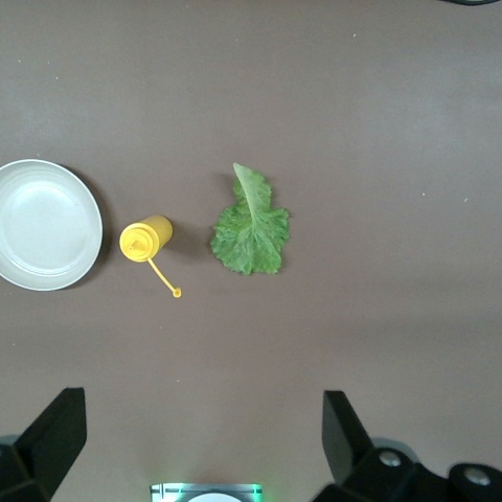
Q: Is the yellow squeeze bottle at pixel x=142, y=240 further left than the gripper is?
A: Yes.
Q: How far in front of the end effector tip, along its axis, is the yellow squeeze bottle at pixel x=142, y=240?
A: 32 centimeters.
